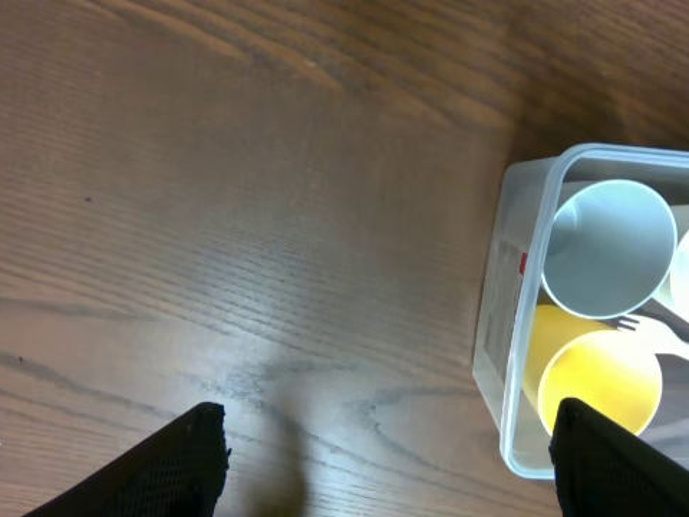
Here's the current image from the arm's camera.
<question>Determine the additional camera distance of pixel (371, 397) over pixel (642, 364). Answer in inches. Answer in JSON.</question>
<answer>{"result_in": 3.7}</answer>
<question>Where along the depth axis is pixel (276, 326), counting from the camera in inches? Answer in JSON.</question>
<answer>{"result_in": 13.2}</answer>
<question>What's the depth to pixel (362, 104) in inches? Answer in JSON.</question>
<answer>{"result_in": 12.0}</answer>
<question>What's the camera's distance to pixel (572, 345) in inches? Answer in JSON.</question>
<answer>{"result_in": 9.9}</answer>
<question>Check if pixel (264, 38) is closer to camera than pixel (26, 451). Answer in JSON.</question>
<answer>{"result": true}</answer>
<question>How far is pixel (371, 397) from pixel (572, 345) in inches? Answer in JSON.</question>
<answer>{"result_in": 6.1}</answer>
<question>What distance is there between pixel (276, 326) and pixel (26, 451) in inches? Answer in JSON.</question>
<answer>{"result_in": 8.0}</answer>
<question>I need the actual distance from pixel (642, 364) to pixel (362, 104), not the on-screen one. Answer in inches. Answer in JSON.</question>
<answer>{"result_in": 9.2}</answer>
